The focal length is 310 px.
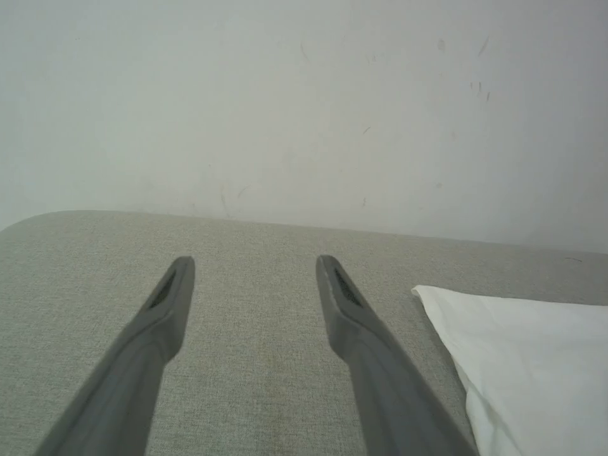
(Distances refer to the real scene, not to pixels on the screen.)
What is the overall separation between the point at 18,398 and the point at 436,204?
631mm

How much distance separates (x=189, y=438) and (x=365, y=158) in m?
0.485

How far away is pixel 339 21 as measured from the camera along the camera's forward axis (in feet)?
1.514

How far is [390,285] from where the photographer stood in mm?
331

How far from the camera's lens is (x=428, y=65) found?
1.629 feet

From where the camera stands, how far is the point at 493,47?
0.490m

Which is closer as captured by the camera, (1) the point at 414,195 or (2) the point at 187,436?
(2) the point at 187,436

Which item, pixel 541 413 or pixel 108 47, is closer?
pixel 541 413

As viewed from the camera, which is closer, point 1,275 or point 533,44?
point 1,275

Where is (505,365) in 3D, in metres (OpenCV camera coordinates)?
(0.152, 0.104, 0.252)

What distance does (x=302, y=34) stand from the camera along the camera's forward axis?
465 millimetres

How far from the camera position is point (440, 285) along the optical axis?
33.9cm

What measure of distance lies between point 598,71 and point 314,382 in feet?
2.132

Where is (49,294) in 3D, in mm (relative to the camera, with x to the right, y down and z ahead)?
(-251, 66, 277)

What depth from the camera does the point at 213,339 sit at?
250mm

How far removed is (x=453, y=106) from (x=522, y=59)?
0.117 metres

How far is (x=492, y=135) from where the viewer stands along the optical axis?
553mm
